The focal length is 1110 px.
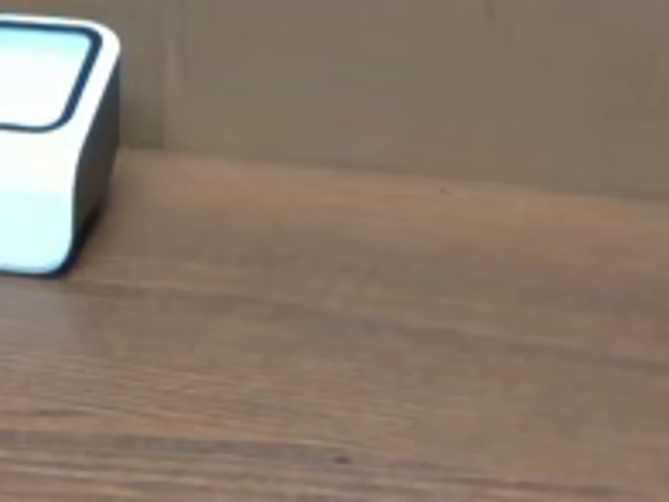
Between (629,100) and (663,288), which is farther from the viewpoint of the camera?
(629,100)

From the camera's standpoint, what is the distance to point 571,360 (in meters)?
0.485

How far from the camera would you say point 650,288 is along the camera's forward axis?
54.6cm

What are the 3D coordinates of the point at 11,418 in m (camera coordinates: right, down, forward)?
(-0.124, 0.064, 0.416)

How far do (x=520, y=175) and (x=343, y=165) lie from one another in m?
0.100

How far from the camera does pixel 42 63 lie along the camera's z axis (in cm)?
53.2

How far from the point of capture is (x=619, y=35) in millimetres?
604

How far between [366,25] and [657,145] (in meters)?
0.170

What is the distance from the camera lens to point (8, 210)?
493mm

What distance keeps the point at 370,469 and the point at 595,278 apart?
19.3 centimetres

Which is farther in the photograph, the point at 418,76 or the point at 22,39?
the point at 418,76

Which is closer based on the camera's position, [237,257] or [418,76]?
[237,257]

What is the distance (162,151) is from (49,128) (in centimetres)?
15.6

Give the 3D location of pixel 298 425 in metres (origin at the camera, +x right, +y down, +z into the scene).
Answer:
(-0.015, 0.066, 0.428)

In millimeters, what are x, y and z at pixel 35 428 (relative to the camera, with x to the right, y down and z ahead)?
(-113, 67, 411)

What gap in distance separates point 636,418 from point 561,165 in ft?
0.720

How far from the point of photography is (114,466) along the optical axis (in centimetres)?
39.7

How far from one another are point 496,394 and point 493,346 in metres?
0.036

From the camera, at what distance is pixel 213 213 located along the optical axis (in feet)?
1.915

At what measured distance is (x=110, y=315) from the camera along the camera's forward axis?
1.590ft

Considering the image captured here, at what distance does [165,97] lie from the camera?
0.644 m
